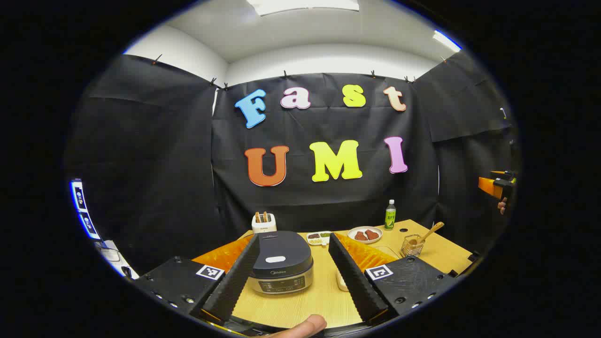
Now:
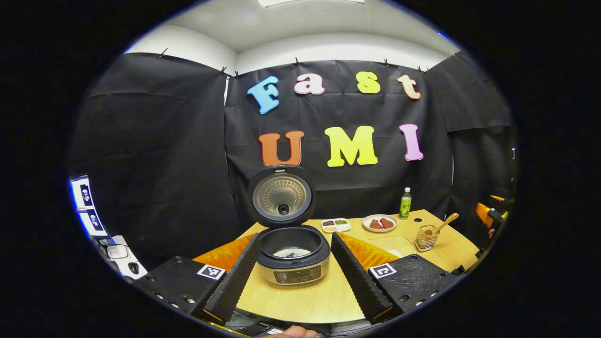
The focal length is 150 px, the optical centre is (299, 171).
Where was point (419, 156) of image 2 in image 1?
[404, 168]
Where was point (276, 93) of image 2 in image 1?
[263, 107]
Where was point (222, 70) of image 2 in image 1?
[212, 81]
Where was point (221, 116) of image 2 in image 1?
[209, 128]
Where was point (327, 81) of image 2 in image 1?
[313, 95]
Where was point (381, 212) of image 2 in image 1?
[365, 224]
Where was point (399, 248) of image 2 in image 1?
hidden
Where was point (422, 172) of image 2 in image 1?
[406, 184]
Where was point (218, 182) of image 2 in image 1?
[204, 195]
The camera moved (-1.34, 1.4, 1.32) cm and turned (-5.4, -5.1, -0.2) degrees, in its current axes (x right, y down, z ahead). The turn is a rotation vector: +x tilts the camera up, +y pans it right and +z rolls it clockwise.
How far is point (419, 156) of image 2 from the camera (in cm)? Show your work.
Same point in image 1: (404, 168)
Lens distortion: too large to triangulate
Depth by eye ≈ 77.2 cm
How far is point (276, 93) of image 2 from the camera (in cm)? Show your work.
Same point in image 1: (263, 107)
Lens distortion: too large to triangulate
Depth by eye ≈ 97.0 cm
